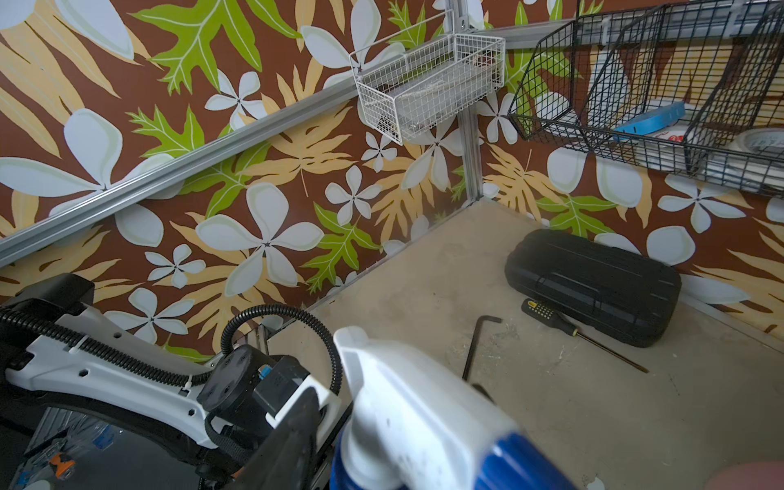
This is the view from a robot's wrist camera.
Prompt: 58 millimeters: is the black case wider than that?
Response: Yes

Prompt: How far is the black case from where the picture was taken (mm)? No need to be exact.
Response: 447 millimeters

